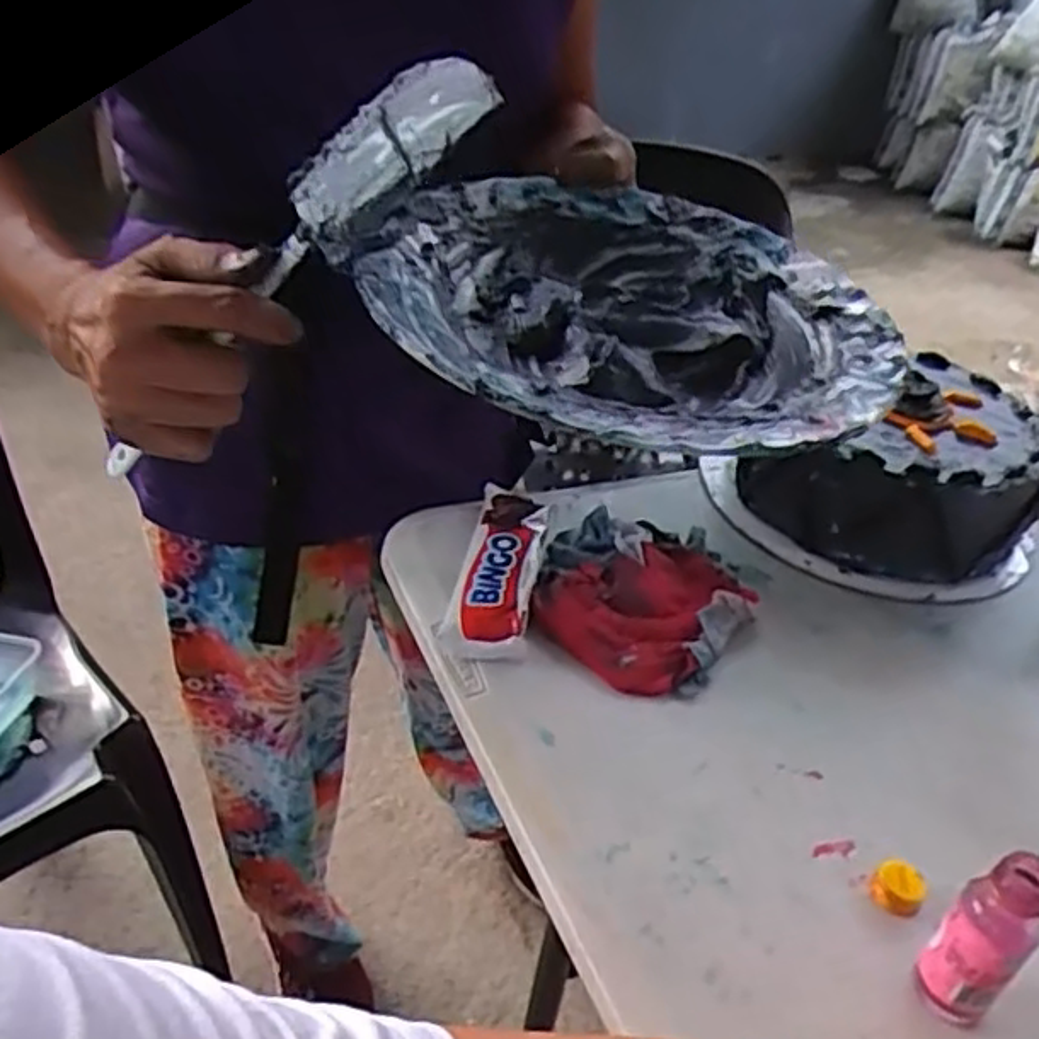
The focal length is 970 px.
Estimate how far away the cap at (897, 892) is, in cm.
44.9
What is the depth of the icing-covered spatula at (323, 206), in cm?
38.5
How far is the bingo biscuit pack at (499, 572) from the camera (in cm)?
60.5
